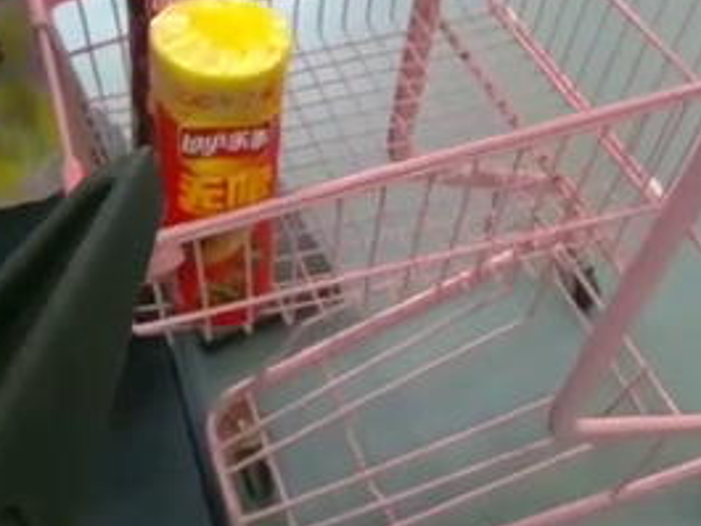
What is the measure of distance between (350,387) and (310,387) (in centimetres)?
5.4

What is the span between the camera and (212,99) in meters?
0.427

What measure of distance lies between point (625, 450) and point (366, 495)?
1.136ft

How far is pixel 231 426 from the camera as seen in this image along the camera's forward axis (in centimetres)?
110.2

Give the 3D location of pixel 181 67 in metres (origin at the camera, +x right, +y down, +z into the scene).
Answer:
(-0.078, -0.092, 0.413)

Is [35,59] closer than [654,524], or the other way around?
[35,59]

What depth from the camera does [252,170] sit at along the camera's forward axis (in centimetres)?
47.3

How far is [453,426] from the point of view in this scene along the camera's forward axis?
118.4cm

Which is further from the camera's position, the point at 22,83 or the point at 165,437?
the point at 165,437

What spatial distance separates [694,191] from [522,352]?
0.720 m

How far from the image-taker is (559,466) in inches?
44.72

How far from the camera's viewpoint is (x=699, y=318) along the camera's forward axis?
127.9 cm

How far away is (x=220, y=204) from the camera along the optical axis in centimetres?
48.2

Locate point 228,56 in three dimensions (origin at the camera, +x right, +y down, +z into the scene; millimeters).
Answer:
(-57, -99, 420)

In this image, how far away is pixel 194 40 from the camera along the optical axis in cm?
42.1

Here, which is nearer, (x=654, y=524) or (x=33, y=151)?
(x=33, y=151)

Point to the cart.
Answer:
[644,130]

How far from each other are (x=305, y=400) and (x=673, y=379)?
52.1 centimetres
